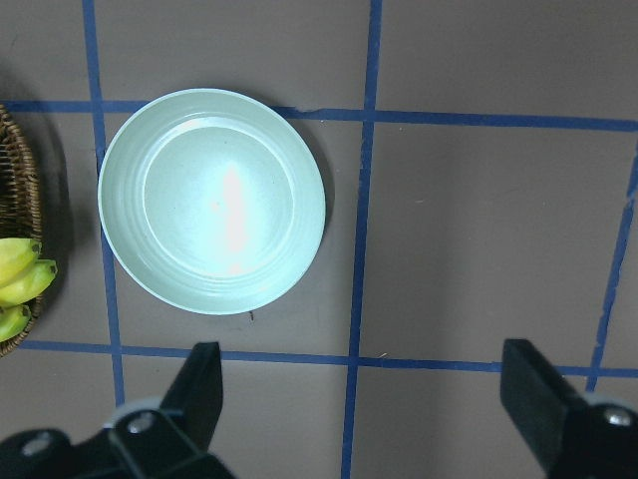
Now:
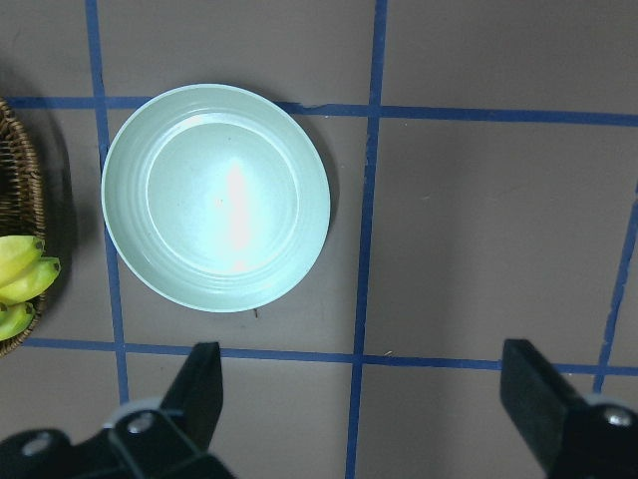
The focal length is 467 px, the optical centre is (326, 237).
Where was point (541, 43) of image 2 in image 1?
[534, 49]
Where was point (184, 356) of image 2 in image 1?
[181, 358]
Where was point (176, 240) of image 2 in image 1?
[173, 243]
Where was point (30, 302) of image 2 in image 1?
[26, 305]
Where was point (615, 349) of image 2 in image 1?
[607, 351]
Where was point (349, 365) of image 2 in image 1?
[344, 367]
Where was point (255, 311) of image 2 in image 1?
[251, 314]
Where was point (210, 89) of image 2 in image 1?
[207, 93]
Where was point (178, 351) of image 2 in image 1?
[174, 353]
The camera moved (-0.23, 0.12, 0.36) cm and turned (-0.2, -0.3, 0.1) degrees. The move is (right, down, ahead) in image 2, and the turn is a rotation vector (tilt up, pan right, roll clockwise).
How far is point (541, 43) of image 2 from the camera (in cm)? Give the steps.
Same point in image 1: (534, 49)
Lens distortion: small
Corrected for the turn = (534, 49) rotated by (0.2, 0.3, -0.1) degrees = (537, 46)
Disparity in x = 537 - 541 = -4 px, too small to triangulate
Depth ≈ 38.2 cm
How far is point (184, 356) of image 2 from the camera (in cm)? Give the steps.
Same point in image 1: (181, 358)
Lens distortion: small
Corrected for the turn = (181, 358) rotated by (0.2, 0.3, -0.1) degrees = (184, 356)
Disparity in x = 184 - 184 = 0 px, too small to triangulate
Depth ≈ 47.0 cm
